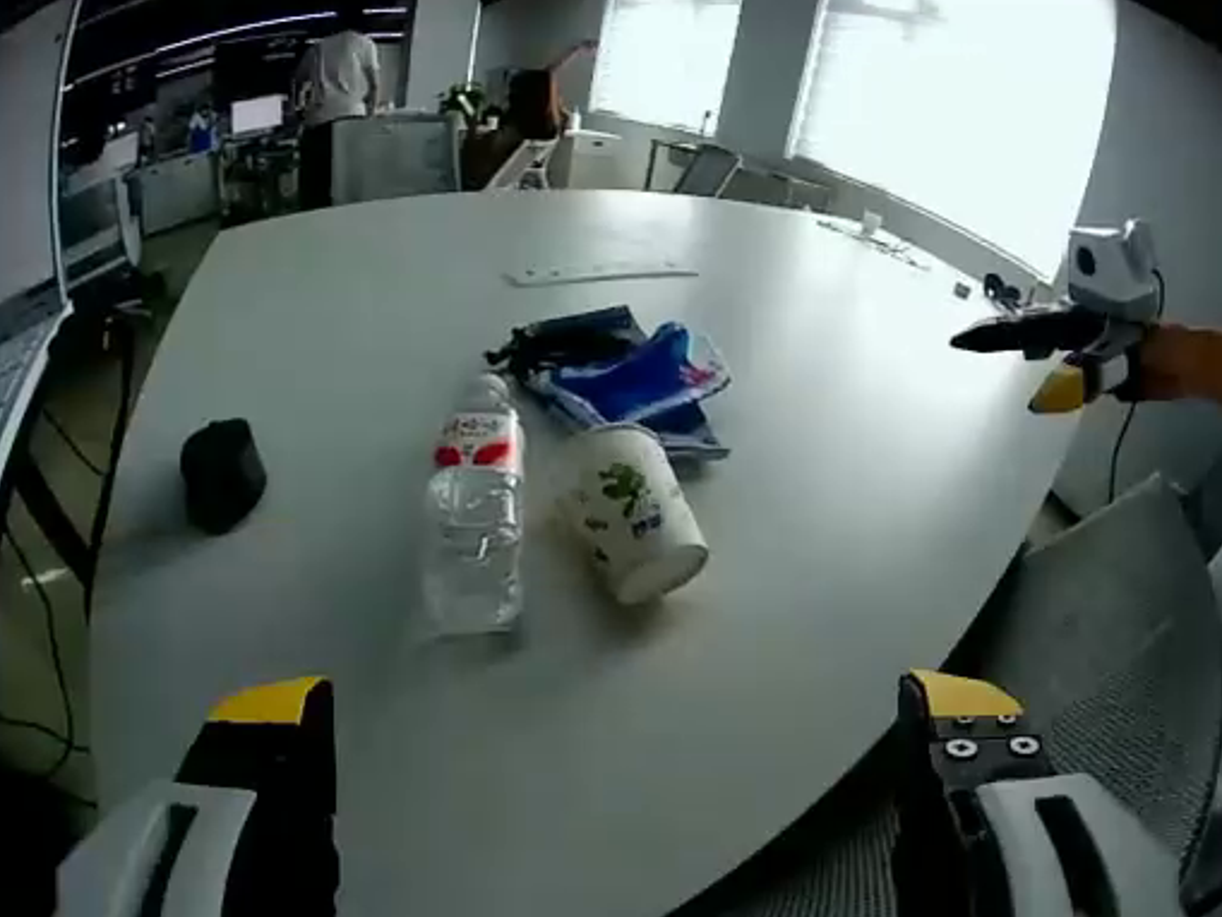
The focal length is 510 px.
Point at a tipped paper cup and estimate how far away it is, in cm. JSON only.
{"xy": [632, 517], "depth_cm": 24.5}
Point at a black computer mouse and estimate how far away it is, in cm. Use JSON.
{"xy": [222, 474], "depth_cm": 24.8}
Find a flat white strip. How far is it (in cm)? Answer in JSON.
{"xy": [598, 270], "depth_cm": 66.0}
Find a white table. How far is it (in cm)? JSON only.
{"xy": [798, 349], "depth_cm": 56.6}
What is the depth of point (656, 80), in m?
3.22
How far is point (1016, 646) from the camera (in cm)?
28.2
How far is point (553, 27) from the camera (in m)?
3.88
